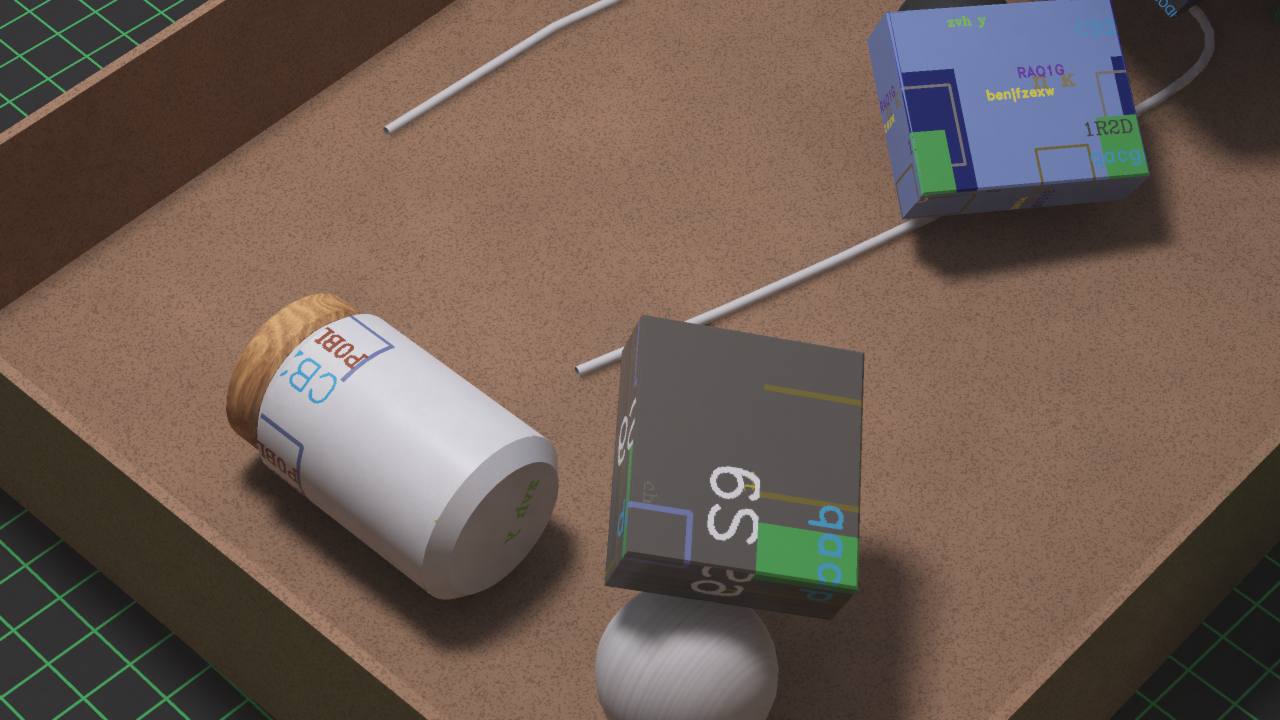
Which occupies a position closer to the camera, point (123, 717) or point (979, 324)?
point (123, 717)

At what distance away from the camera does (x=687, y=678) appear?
798 millimetres

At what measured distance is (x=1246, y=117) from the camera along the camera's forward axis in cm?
103.6

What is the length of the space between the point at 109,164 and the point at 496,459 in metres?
0.218

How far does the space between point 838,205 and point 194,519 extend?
11.97 inches

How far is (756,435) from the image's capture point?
0.810m

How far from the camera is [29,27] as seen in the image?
1.065 meters

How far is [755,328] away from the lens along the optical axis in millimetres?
960

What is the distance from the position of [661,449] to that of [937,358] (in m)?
0.183

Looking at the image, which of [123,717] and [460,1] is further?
[460,1]

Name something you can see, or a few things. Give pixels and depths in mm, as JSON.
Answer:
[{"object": "box", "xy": [1006, 107], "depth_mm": 960}]

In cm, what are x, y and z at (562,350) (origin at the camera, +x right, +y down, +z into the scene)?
(-2.8, -0.3, 95.1)

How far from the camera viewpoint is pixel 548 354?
950 millimetres

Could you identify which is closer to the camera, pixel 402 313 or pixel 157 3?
pixel 402 313

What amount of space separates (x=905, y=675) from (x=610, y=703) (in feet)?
0.349

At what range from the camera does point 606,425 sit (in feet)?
3.047

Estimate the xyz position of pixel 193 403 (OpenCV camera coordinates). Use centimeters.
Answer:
(-15.6, 1.5, 93.3)

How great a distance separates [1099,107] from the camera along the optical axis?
38.09 inches
